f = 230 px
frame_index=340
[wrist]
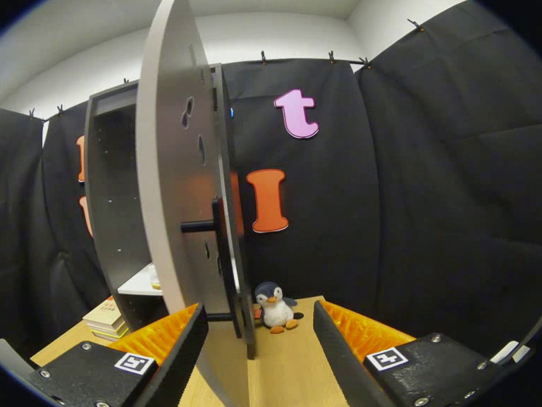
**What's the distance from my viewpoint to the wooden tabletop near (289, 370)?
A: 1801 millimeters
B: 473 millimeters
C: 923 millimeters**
B: 473 millimeters

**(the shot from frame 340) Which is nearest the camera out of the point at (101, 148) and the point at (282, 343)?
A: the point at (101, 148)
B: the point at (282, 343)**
A: the point at (101, 148)

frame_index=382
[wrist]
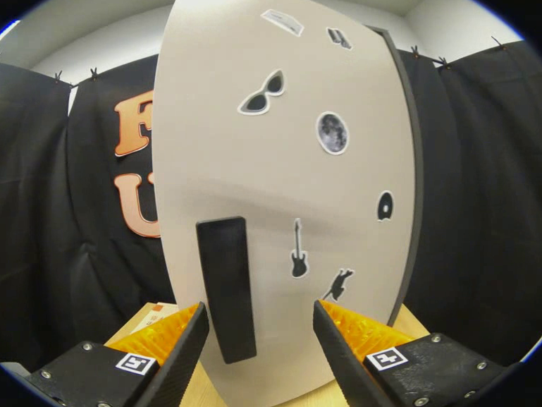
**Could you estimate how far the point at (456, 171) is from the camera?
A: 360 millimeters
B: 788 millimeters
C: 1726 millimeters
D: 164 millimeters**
B: 788 millimeters

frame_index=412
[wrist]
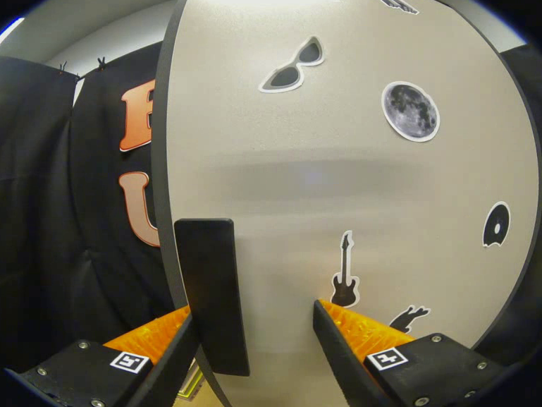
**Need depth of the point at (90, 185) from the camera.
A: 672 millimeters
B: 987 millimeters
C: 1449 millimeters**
A: 672 millimeters

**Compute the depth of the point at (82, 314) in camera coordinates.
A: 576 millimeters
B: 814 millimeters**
A: 576 millimeters

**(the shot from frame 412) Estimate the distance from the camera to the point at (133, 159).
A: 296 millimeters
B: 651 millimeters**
B: 651 millimeters

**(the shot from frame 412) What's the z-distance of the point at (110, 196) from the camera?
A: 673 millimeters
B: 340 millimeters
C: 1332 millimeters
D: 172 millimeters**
A: 673 millimeters

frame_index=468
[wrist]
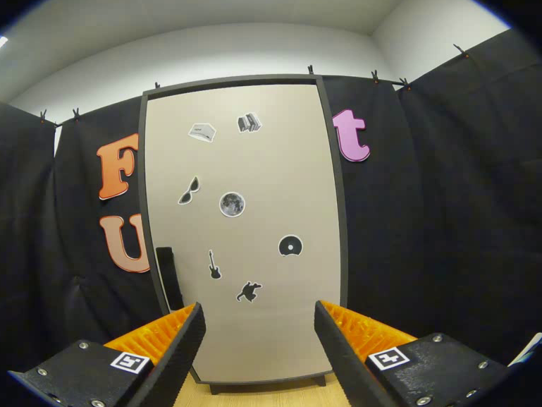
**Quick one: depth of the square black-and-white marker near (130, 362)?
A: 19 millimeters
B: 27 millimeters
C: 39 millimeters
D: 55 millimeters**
D: 55 millimeters

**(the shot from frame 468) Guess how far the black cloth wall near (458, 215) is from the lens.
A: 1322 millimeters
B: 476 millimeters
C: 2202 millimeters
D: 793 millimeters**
D: 793 millimeters

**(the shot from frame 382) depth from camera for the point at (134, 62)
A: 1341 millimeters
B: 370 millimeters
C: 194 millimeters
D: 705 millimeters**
D: 705 millimeters

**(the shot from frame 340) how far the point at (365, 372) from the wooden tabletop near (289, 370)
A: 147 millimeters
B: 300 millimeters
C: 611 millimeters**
C: 611 millimeters

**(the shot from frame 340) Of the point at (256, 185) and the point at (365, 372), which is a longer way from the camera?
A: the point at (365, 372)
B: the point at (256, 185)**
B: the point at (256, 185)

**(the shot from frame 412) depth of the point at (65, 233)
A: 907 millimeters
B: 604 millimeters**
B: 604 millimeters

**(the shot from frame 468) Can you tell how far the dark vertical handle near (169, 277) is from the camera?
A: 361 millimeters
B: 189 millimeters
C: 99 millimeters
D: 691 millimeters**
A: 361 millimeters

